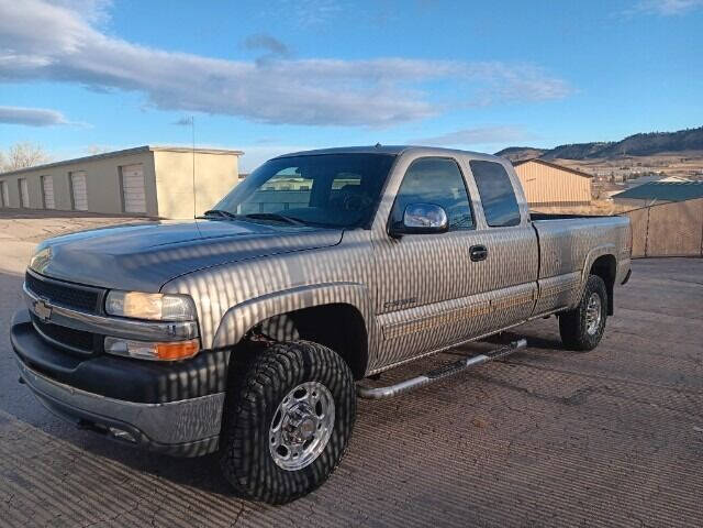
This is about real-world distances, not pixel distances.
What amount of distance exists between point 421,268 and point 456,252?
1.43 feet

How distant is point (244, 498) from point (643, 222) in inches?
804

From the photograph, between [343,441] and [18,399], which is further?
[18,399]

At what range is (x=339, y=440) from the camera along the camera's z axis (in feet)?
10.9

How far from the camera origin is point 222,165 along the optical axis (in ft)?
86.1

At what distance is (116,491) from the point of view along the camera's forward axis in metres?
3.20

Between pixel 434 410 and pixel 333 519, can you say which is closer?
pixel 333 519

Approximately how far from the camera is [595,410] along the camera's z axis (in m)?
4.44

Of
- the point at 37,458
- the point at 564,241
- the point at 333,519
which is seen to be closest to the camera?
the point at 333,519

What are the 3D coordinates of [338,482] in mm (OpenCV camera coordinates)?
(-72, 1238, 3328)

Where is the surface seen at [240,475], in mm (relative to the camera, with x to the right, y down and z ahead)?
(-541, 1026, 2846)

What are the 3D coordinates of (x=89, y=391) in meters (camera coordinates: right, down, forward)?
(-1.21, 0.58, 2.70)

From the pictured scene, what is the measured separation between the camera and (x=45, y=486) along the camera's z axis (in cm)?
322

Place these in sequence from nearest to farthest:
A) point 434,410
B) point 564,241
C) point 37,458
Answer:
point 37,458
point 434,410
point 564,241

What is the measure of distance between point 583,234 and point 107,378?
4684 mm

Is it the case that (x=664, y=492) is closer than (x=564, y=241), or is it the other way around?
(x=664, y=492)

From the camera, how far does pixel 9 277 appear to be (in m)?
10.5

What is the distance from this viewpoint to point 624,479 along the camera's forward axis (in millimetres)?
3373

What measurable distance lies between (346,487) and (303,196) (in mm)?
1993

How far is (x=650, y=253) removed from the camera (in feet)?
65.4

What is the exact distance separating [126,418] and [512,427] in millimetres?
2640

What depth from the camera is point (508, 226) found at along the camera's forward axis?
481 cm

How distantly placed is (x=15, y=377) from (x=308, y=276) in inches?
130
